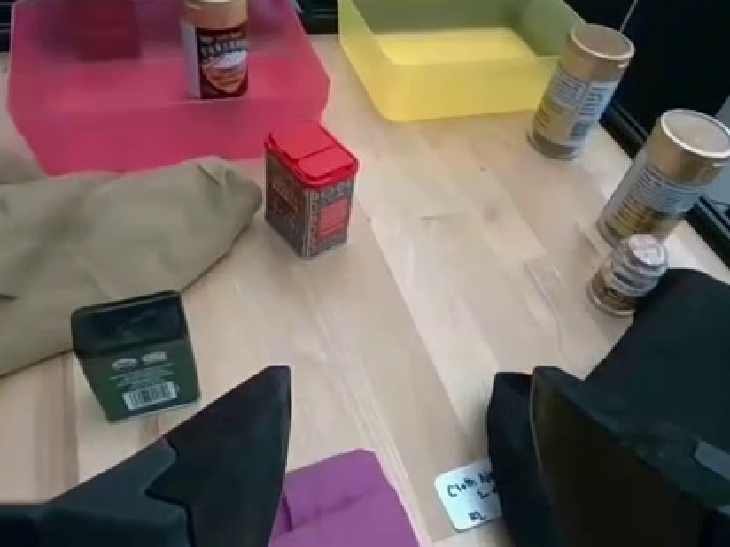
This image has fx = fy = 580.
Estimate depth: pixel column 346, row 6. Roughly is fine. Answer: 24 inches.
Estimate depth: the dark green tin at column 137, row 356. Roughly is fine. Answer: 12 inches.
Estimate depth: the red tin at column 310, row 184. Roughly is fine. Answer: 16 inches.
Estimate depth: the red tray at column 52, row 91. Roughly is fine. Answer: 21 inches.
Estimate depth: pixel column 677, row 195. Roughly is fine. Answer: 18 inches.
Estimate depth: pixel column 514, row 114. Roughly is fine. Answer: 25 inches.
